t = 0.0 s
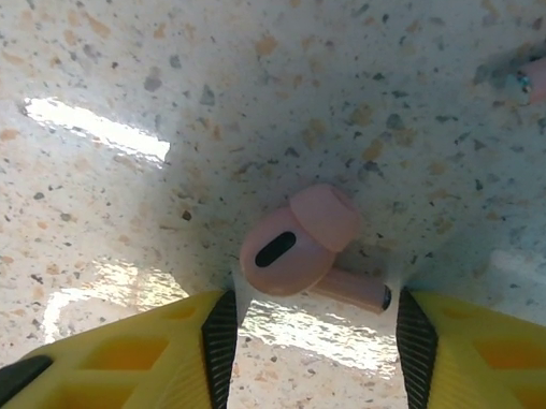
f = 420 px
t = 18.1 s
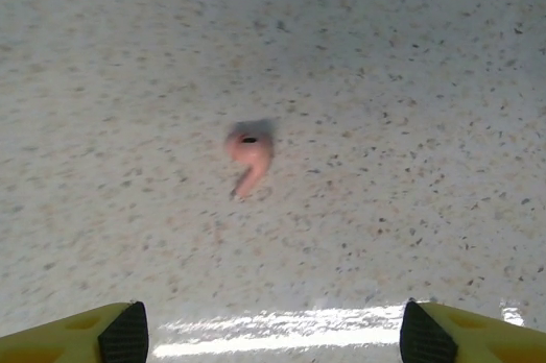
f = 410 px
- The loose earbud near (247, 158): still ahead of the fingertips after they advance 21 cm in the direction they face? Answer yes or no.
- no
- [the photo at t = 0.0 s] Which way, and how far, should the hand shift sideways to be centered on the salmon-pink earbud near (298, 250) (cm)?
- 0.3 cm to the left to line up with the salmon-pink earbud near (298, 250).
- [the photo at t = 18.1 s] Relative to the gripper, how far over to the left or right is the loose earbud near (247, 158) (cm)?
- That's 1.0 cm to the left.
